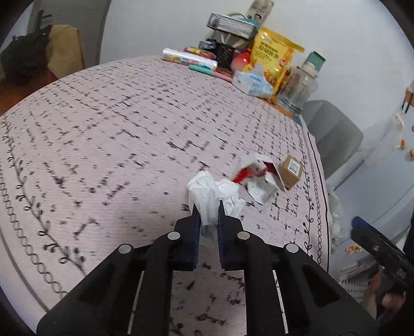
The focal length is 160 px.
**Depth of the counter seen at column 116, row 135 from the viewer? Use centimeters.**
Roughly 17.7cm.

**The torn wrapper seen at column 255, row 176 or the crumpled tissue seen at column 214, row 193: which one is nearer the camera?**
The crumpled tissue.

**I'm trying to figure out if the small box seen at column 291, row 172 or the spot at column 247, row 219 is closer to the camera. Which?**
The spot at column 247, row 219.

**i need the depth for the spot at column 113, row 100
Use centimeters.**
Roughly 22.2cm.

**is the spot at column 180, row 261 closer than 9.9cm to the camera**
Yes.

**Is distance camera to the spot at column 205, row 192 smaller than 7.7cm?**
No.

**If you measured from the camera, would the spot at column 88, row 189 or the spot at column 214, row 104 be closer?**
The spot at column 88, row 189.

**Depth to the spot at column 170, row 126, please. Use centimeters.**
Roughly 22.2cm.

